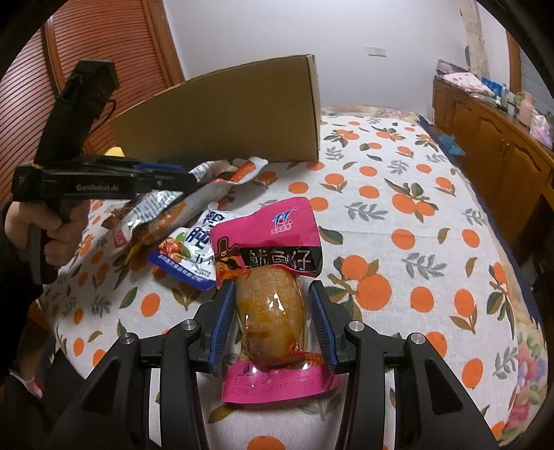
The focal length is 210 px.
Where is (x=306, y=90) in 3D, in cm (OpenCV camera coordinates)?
(3.5, -13.6, 17.5)

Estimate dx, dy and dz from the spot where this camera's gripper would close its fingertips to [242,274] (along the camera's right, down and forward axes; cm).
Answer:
(-1.6, -1.3, -2.0)

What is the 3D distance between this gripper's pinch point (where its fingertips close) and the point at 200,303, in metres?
0.05

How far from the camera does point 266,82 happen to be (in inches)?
6.89

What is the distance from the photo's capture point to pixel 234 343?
11.6cm

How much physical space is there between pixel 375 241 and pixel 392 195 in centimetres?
6.3

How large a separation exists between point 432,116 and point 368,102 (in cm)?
68.7

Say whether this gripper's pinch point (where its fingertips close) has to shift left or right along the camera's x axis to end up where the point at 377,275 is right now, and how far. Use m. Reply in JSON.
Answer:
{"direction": "right", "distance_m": 0.070}

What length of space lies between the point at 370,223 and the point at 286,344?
122 mm

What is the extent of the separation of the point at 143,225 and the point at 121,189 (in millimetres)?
65

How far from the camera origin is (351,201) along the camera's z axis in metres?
0.18

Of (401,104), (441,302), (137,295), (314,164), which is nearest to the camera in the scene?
(441,302)

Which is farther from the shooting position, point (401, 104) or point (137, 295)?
point (401, 104)

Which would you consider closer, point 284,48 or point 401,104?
point 284,48

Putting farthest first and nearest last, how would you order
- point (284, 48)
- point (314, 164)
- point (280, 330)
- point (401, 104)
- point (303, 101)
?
1. point (401, 104)
2. point (284, 48)
3. point (314, 164)
4. point (303, 101)
5. point (280, 330)

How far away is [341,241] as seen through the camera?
155 millimetres

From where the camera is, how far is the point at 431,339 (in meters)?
0.09

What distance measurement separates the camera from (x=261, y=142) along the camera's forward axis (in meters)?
0.23

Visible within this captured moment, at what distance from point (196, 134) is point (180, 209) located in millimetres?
118

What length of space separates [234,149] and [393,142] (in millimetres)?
221

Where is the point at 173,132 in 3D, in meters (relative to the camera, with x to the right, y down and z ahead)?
(-0.127, -0.126, 0.237)

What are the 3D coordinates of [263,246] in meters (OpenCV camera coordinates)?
(-0.004, 0.009, 0.112)

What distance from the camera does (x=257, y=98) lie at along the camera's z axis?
19.0 centimetres

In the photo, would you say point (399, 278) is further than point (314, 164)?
No

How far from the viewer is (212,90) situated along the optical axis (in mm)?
187

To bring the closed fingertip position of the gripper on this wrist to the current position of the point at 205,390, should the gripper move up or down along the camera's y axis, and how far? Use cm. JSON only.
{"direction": "down", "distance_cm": 5.9}

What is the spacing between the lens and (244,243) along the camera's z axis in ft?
0.38
